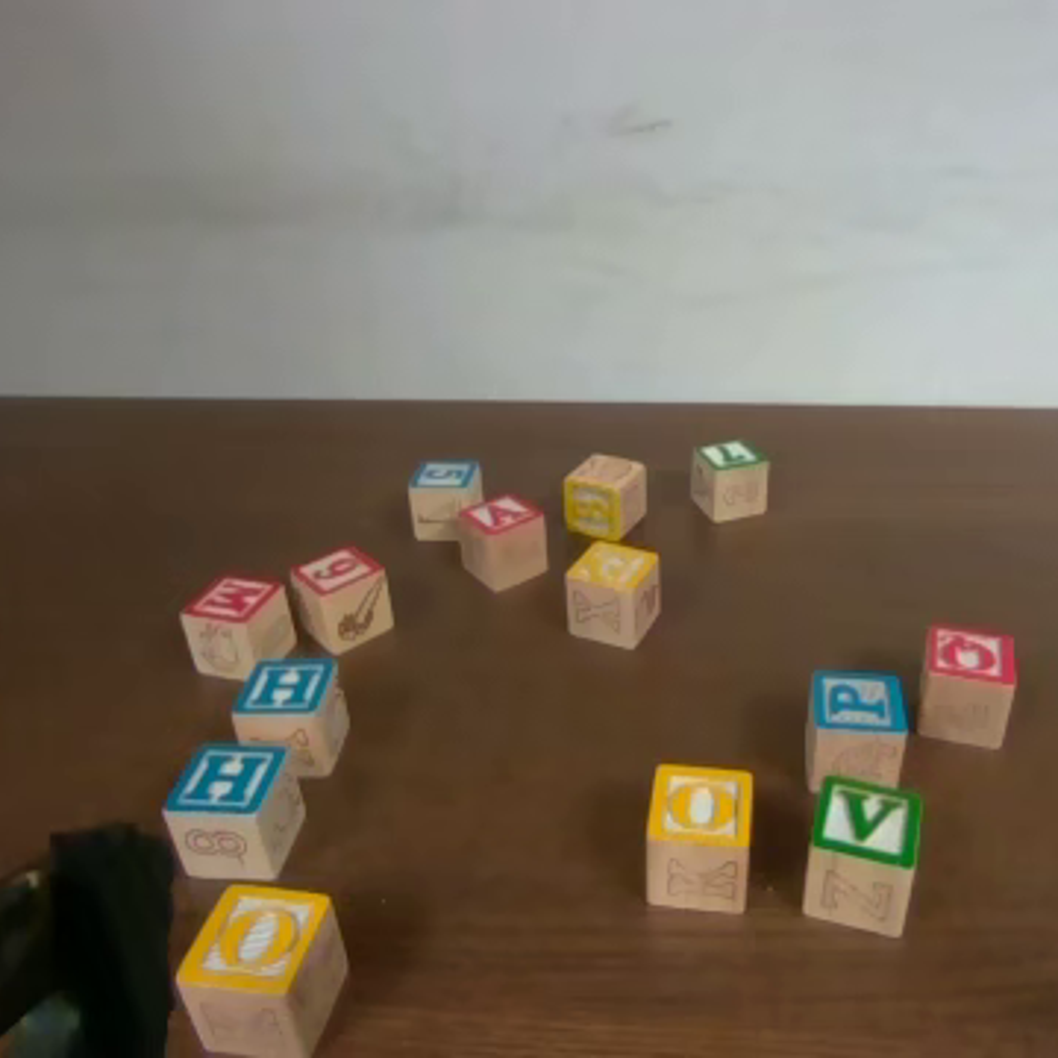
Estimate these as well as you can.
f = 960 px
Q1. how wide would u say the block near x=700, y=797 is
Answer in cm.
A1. roughly 2.9 centimetres

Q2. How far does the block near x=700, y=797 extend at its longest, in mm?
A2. Approximately 42 millimetres.

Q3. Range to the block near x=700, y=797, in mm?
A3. It's 290 millimetres away.

